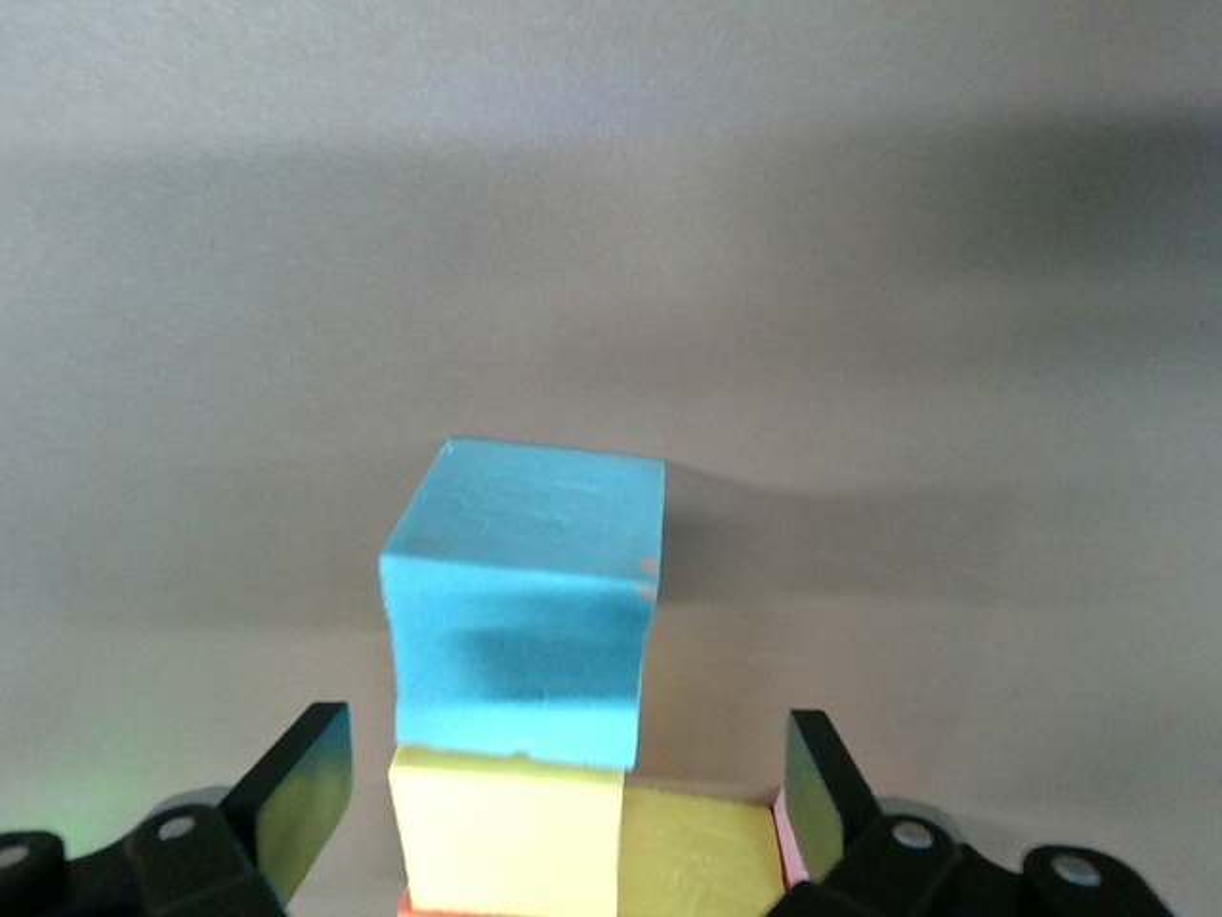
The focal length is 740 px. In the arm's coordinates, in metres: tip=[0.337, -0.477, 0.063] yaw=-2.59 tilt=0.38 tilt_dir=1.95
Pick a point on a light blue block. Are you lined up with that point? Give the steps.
Light blue block: pixel (524, 553)
Where the gripper would land: (577, 702)
Offset right in the image: about -0.011 m
Offset up in the image: about 0.037 m
Image right, in the arm's axes = (cos(yaw), sin(yaw)) = (cos(-2.59), sin(-2.59)) = (-0.852, -0.524)
Image up, in the arm's axes = (-sin(yaw), cos(yaw)) = (0.524, -0.852)
Move = offset right * image right + offset up * image up = -0.011 * (-0.852, -0.524) + 0.037 * (0.524, -0.852) = (0.029, -0.026) m
Goal = tip + move = (0.337, -0.477) + (0.029, -0.026) = (0.366, -0.503) m
Length of the move = sqrt(0.029^2 + (-0.026)^2) = 0.039 m
Lined up (within 0.02 m)? 0.039 >= 0.02, so no
